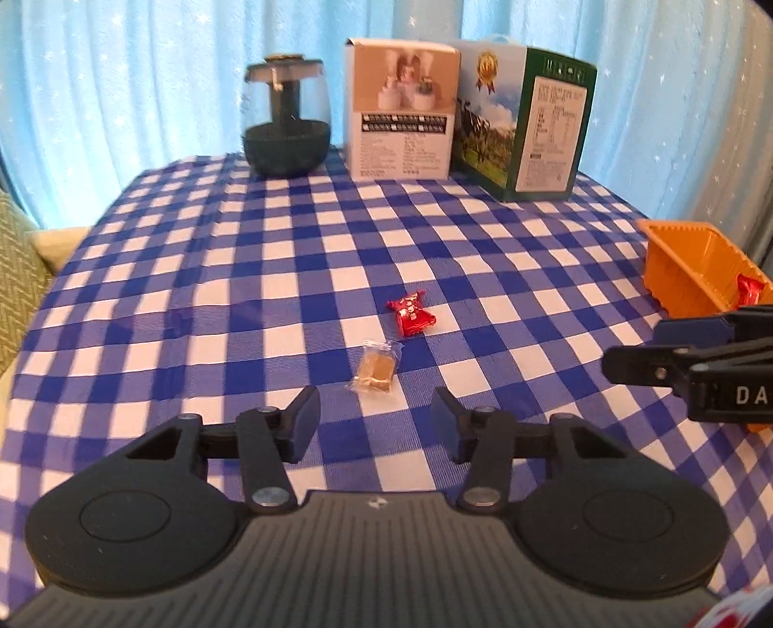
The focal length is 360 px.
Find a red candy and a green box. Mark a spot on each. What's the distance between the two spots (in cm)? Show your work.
Red candy: at (414, 319), depth ≈ 24.6 cm
Green box: at (524, 101), depth ≈ 33.2 cm
Offset across the image ≈ 27.6 cm
Depth offset = 33.2 - 24.6 = 8.6 cm
Distance = √(offset across the image² + depth offset²) = √(27.6² + 8.6²) = 28.9 cm
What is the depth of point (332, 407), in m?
0.205
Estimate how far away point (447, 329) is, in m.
0.257
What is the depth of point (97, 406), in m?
0.183
